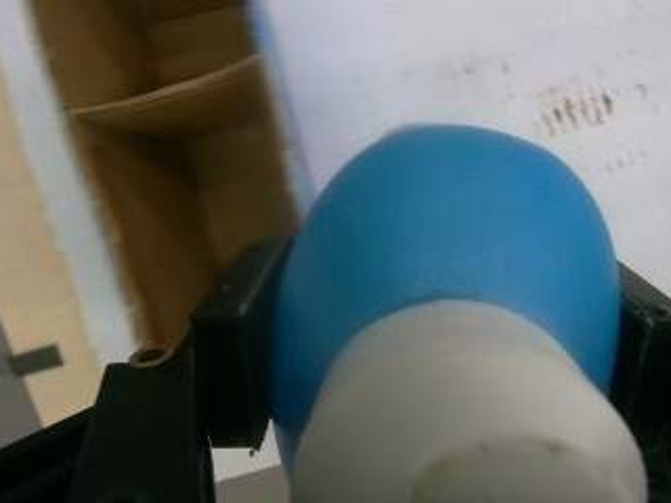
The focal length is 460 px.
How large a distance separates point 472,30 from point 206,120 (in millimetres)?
229

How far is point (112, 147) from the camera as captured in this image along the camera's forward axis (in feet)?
0.846

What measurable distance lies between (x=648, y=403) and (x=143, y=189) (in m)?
0.278

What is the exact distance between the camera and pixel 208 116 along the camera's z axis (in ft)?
0.992

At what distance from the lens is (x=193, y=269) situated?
33.5 cm

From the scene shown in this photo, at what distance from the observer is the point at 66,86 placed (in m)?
0.231

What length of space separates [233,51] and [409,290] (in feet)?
1.187

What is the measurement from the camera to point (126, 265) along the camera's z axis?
24.0 cm

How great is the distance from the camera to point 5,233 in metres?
0.416

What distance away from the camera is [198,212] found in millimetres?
375

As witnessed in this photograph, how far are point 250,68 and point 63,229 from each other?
0.272 metres

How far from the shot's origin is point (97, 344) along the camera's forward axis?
0.418 metres

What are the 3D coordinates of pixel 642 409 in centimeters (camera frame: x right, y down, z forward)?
(5.3, 2.7, 7.4)

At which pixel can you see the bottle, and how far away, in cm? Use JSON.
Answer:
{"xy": [443, 260], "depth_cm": 7.1}

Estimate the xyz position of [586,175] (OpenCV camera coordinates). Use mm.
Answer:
(220, -67, 381)

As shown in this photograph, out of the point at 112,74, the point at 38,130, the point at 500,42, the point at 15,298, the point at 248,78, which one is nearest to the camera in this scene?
the point at 248,78

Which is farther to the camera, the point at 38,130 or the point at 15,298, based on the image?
the point at 15,298

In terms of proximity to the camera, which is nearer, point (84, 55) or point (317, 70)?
point (84, 55)
